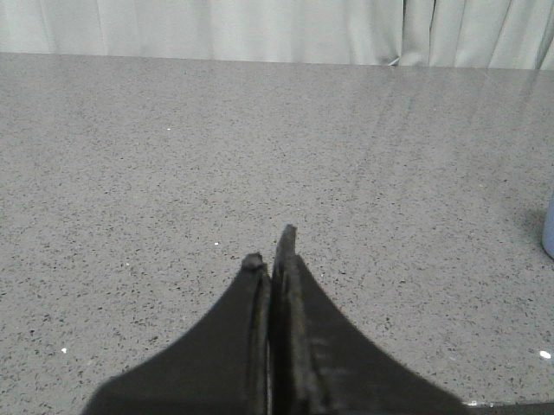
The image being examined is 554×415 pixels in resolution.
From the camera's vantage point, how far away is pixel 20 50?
734 millimetres

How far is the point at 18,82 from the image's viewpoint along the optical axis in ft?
2.050

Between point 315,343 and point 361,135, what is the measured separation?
49.5 cm

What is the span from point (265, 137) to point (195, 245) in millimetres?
209

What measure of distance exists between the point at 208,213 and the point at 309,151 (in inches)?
6.44

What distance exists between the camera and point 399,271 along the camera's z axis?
0.346m

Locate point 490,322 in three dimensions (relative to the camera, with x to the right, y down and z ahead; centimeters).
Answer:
(15.3, 9.7, 30.8)

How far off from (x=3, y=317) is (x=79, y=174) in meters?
0.181

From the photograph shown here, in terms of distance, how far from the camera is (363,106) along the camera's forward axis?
0.627m

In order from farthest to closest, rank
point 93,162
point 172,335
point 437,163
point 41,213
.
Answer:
point 437,163, point 93,162, point 41,213, point 172,335

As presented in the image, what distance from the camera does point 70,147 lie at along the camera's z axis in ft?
1.580

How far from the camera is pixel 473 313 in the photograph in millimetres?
315

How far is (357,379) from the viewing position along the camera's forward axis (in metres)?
0.063

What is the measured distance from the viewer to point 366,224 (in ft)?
1.297

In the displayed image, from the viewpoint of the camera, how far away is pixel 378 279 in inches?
13.30

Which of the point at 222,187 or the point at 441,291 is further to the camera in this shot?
the point at 222,187

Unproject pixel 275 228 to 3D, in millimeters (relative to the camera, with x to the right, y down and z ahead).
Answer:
(-2, 36, 382)

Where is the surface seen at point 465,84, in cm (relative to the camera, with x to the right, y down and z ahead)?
(32.0, -17.7, 72.9)

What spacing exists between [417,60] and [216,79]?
0.380 metres

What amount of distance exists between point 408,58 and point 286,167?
451 mm

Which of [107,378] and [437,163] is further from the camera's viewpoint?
[437,163]

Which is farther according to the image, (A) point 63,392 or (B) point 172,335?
(B) point 172,335

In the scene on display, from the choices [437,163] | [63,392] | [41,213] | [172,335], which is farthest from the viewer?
[437,163]
